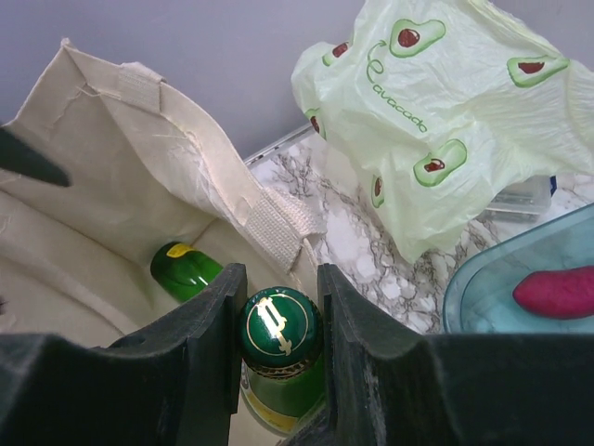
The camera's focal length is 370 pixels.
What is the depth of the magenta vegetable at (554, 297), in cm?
36.2
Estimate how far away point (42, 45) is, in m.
0.410
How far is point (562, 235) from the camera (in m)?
0.364
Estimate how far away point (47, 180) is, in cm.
18.9
